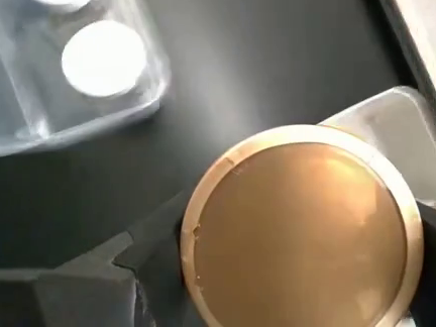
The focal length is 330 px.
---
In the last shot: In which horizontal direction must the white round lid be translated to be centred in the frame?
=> right
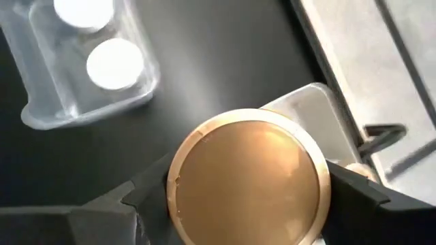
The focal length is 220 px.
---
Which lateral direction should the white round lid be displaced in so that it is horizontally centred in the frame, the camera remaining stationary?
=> right
